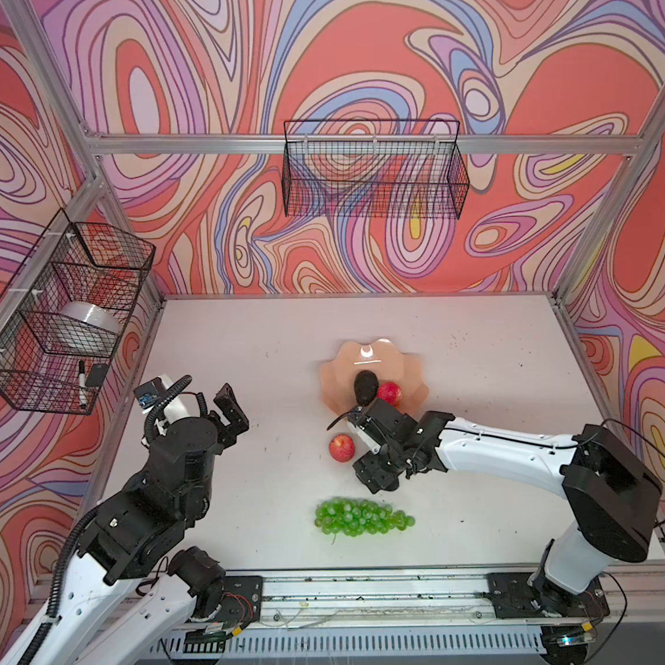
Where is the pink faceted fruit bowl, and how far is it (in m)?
(337, 374), 1.021 m
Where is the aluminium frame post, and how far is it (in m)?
(639, 158), 0.934 m
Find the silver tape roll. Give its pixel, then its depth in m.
(104, 318), 0.748 m
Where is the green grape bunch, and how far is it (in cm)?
(334, 517), 80.3 cm
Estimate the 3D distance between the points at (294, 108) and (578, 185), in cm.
69.8
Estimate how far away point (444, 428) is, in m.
0.62
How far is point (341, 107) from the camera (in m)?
0.89
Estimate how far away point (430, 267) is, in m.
1.22
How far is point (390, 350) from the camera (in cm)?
104.8
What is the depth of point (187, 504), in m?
0.50
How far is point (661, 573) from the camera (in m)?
0.80
